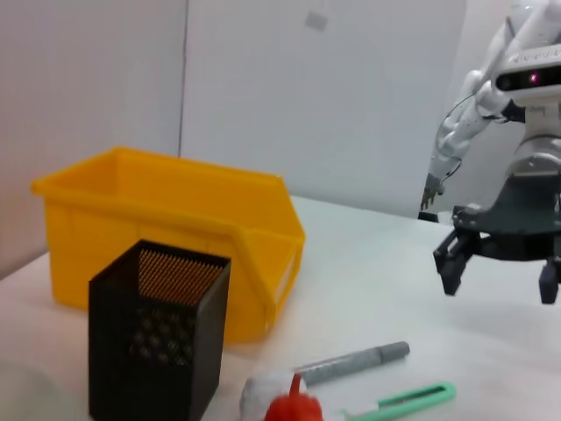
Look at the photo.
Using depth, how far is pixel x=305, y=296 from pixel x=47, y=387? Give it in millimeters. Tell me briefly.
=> distance from pixel x=305, y=296 to pixel x=47, y=387 is roughly 293 mm
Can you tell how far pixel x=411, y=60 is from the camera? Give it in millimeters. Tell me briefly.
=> Seen from the camera, pixel x=411, y=60 lies at a depth of 767 mm.
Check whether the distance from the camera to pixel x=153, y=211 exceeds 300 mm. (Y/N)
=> Y.
